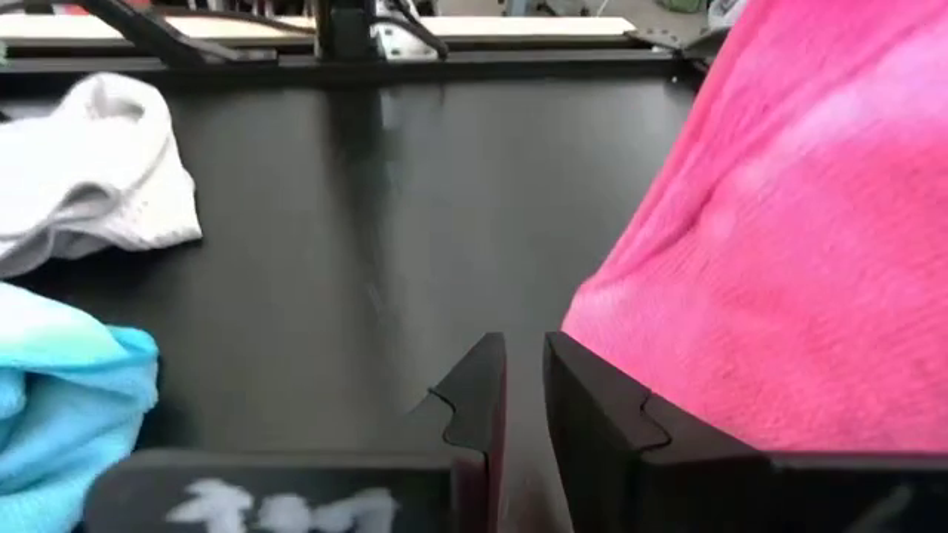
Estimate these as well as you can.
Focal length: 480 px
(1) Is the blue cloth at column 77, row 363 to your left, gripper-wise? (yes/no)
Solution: Yes
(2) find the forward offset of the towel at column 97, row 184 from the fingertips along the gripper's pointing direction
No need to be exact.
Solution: Roughly 141 mm
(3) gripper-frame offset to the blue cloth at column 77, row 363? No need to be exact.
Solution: 154 mm left, 36 mm down, 51 mm forward
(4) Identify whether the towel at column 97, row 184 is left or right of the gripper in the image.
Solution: Left
